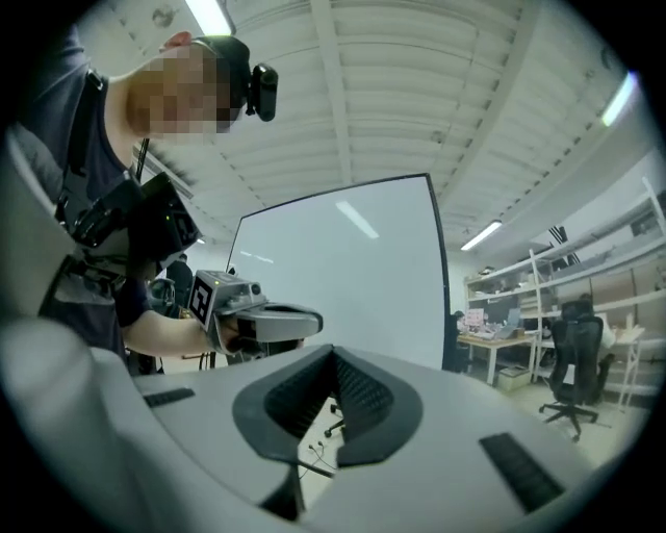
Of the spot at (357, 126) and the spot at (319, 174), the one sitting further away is the spot at (319, 174).
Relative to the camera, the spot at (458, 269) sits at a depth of 3.2 meters.
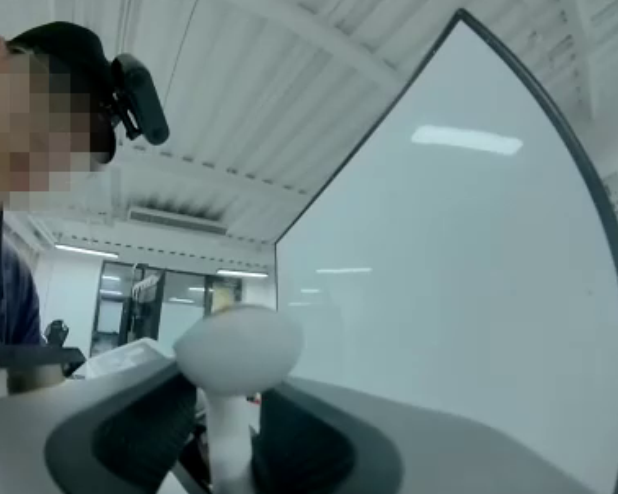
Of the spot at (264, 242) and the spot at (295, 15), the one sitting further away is the spot at (264, 242).
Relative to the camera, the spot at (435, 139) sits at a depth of 0.5 meters.
